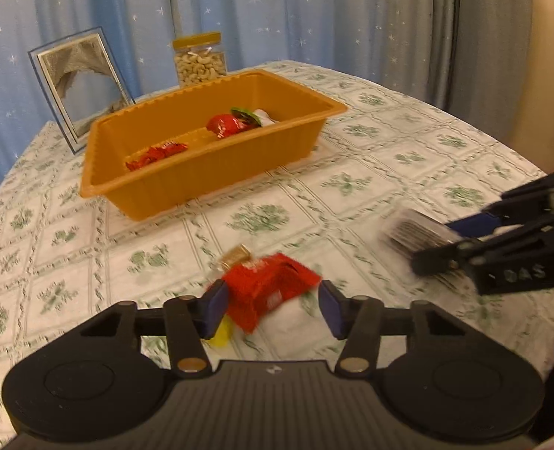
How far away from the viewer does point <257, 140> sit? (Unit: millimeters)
Roughly 249 mm.
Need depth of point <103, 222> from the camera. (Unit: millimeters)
About 257 mm.
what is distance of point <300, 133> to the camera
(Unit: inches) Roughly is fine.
About 11 in from the camera.
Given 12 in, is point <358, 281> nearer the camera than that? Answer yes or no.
Yes.
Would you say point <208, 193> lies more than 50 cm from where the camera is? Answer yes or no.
No.
